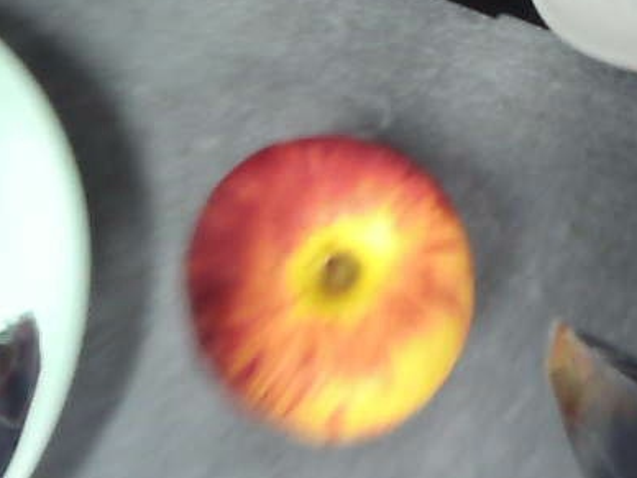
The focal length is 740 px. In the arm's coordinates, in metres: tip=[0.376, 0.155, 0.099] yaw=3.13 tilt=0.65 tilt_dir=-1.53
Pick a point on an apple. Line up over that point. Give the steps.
Apple: at (330, 289)
Spot straight below the gripper: (301, 350)
Gap right in the image: about 0.006 m
Gap up in the image: about 0.014 m
Image right, in the arm's axes = (cos(yaw), sin(yaw)) = (cos(3.13), sin(3.13)) = (-1.000, 0.012)
Image up, in the arm's axes = (-sin(yaw), cos(yaw)) = (-0.012, -1.000)
Move = gap right * image right + gap up * image up = 0.006 * (-1.000, 0.012) + 0.014 * (-0.012, -1.000) = (-0.006, -0.014) m
New position = tip + move = (0.376, 0.155) + (-0.006, -0.014) = (0.370, 0.141) m
Distance to move = sqrt((-0.006)^2 + (-0.014)^2) = 0.015 m
Lined up before moving (within 0.02 m)? 0.015 < 0.02, so yes
